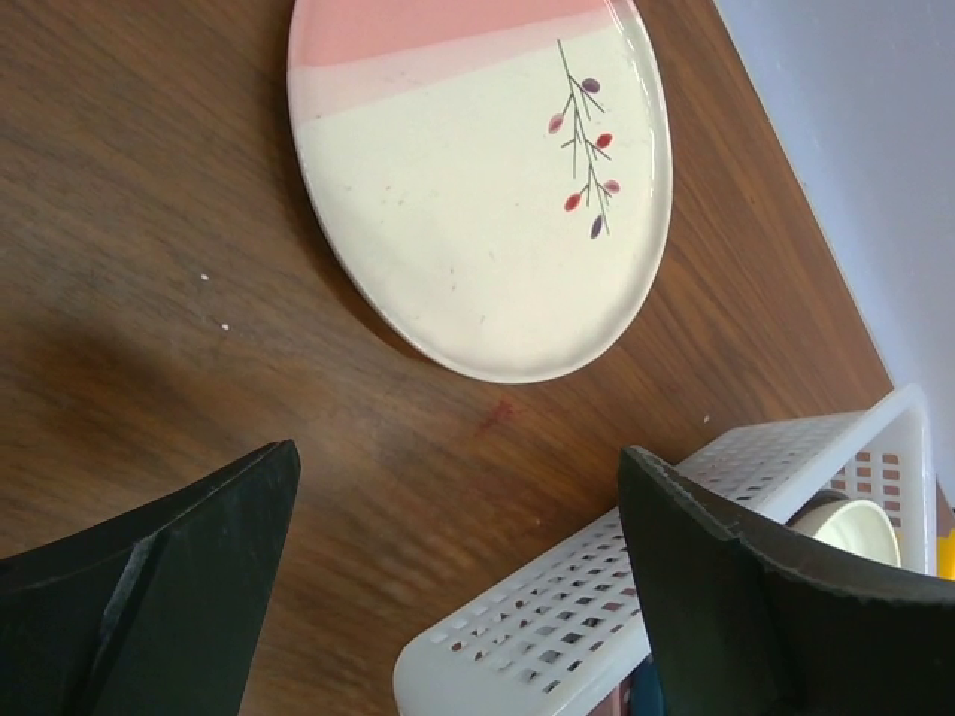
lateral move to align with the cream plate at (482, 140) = right: 0.7 cm
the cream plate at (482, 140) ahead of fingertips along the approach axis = 14.9 cm
